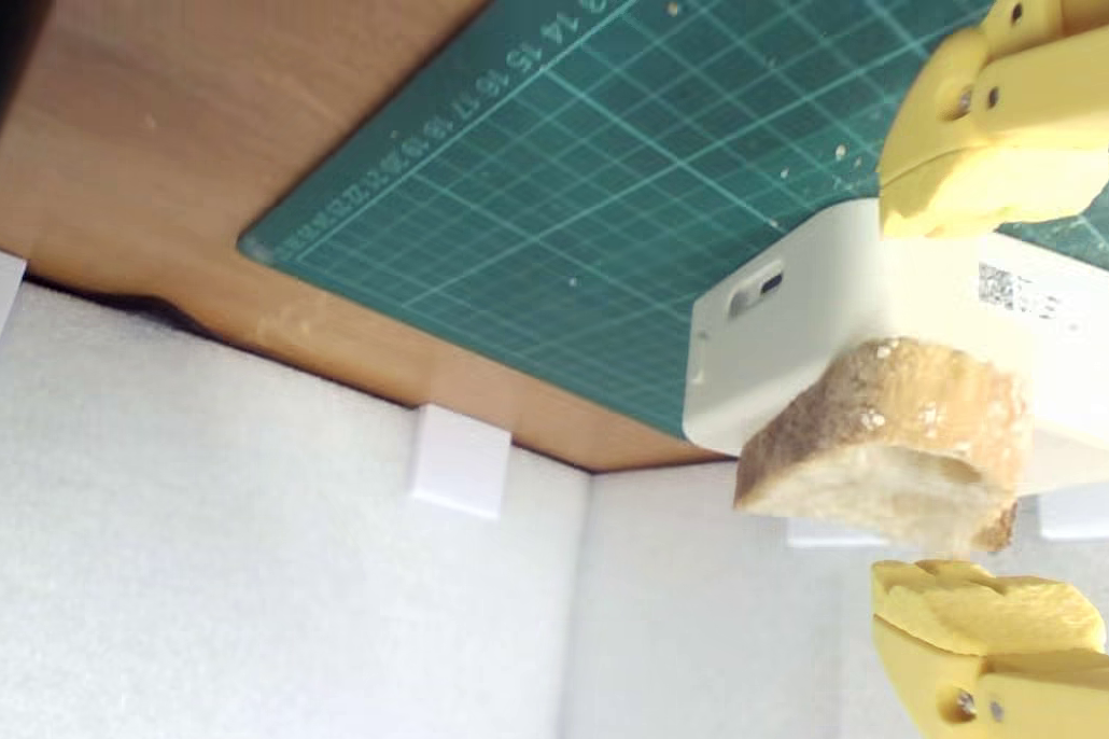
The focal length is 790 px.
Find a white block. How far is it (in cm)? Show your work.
Location: (458, 443)
Edges: (451, 509), (465, 416)
Span in the image = √((465 − 451)² + (509 − 416)²) = 94 px
Real span ≈ 6.9 cm
Distance = focal length × real span / span in the image = 790 × 6.9 / 94 = 58.0 cm
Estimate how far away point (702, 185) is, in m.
0.278
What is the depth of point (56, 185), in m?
0.366
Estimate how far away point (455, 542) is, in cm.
58.0
